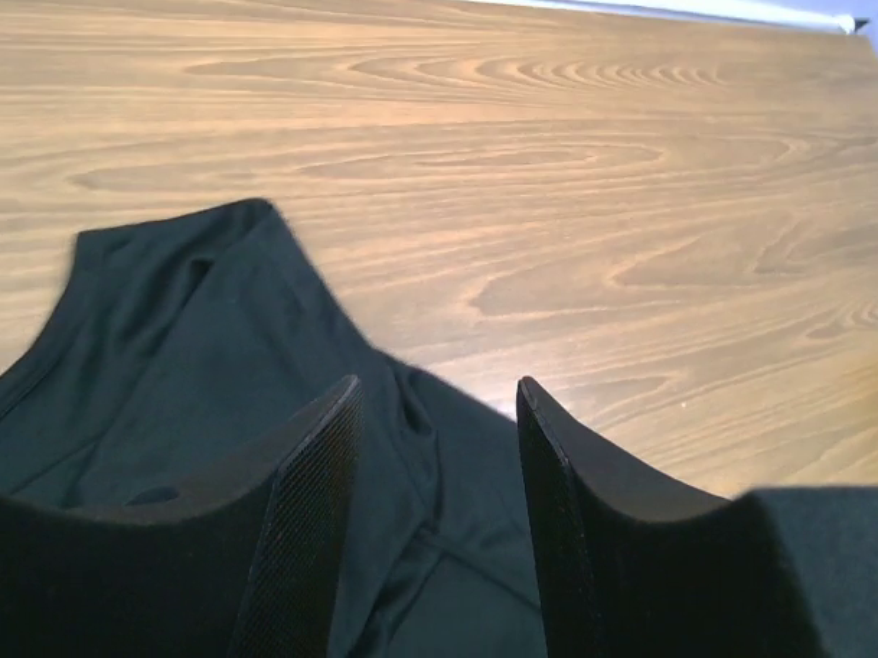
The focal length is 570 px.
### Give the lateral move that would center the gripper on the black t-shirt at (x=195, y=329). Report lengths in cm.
12 left

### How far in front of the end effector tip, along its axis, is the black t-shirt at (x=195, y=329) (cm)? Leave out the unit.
9

